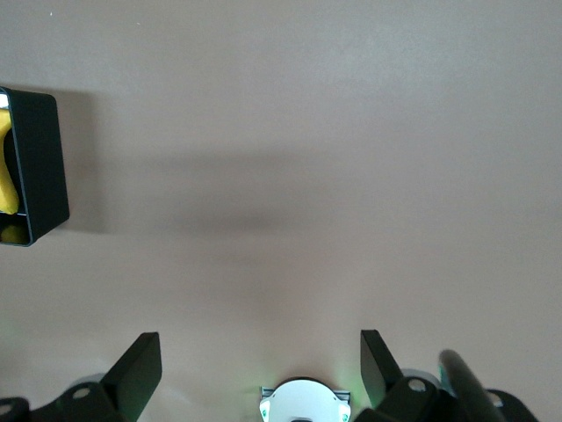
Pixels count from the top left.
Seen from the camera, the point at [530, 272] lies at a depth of 0.577 m.
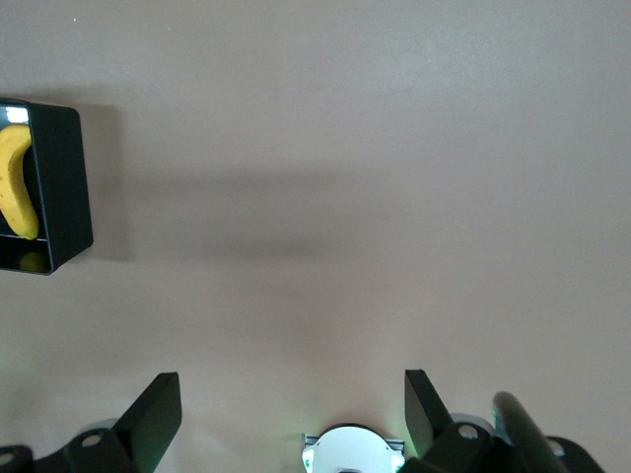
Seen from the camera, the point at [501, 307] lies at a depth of 0.586 m.
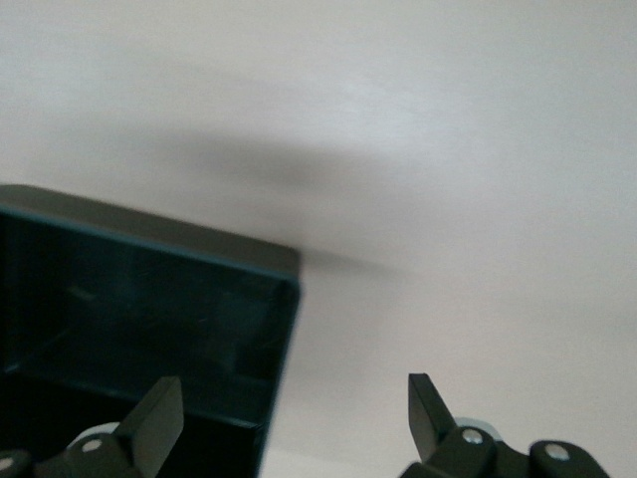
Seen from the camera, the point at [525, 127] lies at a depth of 0.352 m.
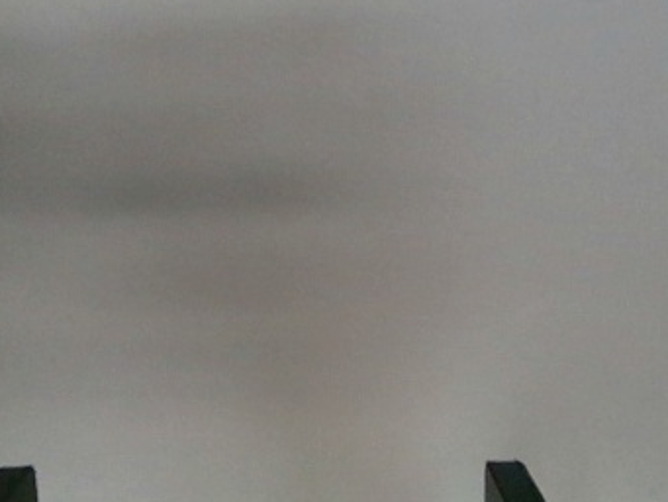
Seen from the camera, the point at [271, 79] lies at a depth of 0.528 m.
